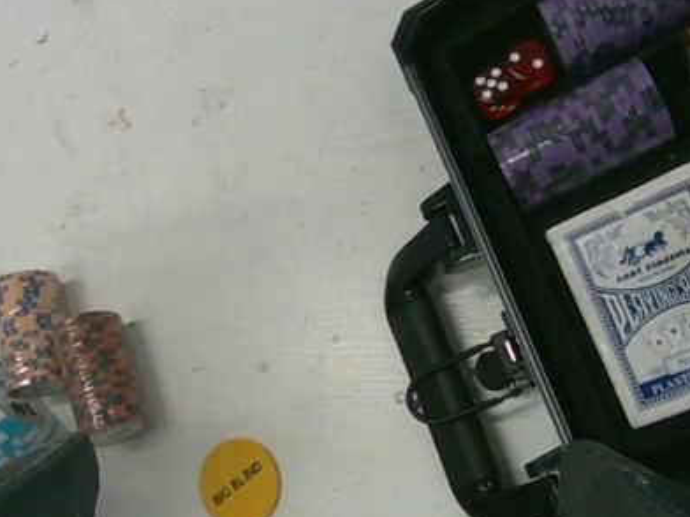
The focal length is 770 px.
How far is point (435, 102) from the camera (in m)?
0.328
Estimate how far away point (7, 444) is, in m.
0.431
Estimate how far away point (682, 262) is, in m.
0.298
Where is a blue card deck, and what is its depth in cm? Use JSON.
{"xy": [671, 298], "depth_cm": 29.8}
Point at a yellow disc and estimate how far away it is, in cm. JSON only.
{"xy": [240, 472], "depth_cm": 40.1}
